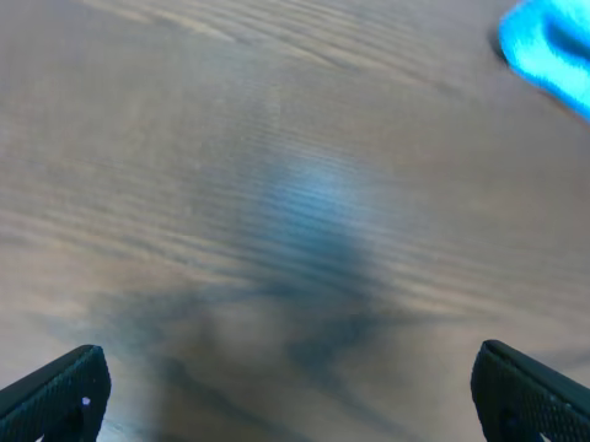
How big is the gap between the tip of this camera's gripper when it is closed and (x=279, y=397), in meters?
0.107

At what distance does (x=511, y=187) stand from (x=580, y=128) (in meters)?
0.107

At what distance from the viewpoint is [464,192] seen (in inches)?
10.74

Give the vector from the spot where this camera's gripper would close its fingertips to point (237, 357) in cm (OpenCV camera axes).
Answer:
(-2.4, 3.3, 9.8)

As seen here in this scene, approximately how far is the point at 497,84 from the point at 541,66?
0.158 feet

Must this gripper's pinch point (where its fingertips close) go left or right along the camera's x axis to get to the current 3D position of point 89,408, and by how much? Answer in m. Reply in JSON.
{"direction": "left", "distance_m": 0.045}

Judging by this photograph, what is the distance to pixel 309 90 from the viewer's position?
286 millimetres

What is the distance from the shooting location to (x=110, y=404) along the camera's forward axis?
173 millimetres

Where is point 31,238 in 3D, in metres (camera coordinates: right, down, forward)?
(-0.134, 0.009, 0.198)

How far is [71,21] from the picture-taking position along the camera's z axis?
269mm

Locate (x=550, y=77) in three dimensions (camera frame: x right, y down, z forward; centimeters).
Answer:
(21.6, -12.2, 34.2)

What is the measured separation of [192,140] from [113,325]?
4.64 inches

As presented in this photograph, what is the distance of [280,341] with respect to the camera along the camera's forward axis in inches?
7.92

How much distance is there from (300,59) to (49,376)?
273mm

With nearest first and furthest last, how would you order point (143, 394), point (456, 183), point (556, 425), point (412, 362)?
1. point (556, 425)
2. point (143, 394)
3. point (412, 362)
4. point (456, 183)

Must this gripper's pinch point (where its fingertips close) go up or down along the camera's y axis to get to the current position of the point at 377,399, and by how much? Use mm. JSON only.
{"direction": "down", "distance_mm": 55}

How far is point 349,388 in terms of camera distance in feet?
0.650

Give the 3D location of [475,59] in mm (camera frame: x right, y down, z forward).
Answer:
(154, -138, 344)

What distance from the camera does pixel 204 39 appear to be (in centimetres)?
28.7

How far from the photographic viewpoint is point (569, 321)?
24.3 cm

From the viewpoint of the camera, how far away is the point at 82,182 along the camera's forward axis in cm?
21.8

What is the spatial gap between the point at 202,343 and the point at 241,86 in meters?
0.173

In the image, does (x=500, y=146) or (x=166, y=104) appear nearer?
(x=166, y=104)

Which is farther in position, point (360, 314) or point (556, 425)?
point (360, 314)

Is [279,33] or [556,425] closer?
[556,425]

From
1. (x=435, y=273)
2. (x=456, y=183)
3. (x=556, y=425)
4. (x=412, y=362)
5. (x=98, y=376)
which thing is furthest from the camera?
(x=456, y=183)

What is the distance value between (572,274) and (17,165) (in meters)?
0.341
